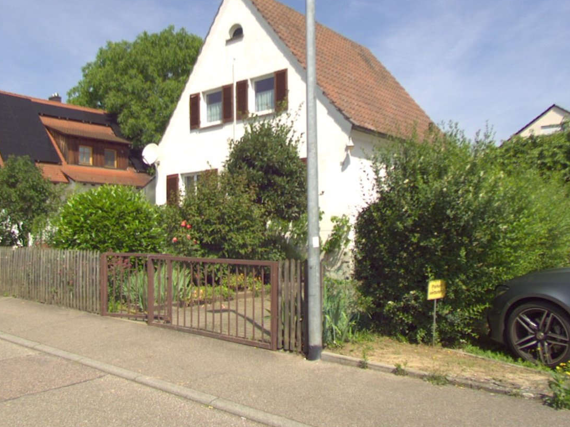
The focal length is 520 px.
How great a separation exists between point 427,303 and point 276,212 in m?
6.41

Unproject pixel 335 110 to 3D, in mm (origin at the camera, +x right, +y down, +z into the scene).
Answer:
(1347, -2744, 14760)

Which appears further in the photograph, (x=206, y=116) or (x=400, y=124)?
(x=206, y=116)

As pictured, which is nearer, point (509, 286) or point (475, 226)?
point (475, 226)

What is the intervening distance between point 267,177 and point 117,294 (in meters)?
4.45

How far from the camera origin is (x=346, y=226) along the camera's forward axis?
47.7ft

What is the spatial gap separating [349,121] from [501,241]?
868 centimetres

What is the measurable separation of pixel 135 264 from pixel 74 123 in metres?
26.0

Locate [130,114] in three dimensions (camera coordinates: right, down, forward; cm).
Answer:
(-1066, -668, 3502)

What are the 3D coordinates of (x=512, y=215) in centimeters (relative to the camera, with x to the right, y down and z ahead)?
(239, 2, 603)

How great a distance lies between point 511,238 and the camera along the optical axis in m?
6.20

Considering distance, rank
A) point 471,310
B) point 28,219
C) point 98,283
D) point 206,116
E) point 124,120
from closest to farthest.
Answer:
point 471,310 → point 98,283 → point 28,219 → point 206,116 → point 124,120

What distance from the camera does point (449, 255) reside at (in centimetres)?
608

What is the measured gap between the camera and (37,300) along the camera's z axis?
933 cm

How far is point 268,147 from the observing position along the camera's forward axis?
39.6 ft

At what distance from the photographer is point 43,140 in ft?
93.4

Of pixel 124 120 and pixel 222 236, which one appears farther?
pixel 124 120

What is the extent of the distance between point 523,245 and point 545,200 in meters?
0.55

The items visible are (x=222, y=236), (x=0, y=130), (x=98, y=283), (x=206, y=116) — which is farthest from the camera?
(x=0, y=130)

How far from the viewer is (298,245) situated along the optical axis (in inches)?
602

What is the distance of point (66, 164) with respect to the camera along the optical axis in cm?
2861

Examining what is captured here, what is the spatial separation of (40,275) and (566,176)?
1012cm

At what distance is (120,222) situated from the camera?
378 inches
